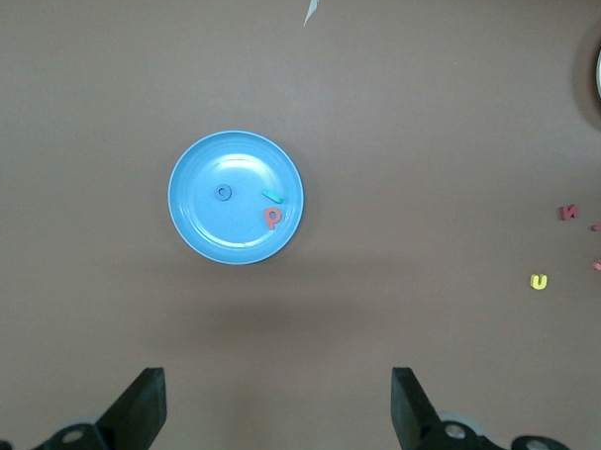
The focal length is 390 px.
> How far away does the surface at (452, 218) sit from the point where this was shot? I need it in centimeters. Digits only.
61.1
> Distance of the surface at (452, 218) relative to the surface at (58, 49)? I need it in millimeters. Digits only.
639
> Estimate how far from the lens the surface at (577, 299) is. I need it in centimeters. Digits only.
64.2
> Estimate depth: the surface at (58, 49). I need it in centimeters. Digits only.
55.0
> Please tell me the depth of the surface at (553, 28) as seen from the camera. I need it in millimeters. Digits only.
574
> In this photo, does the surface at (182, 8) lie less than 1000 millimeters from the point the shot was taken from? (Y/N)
Y
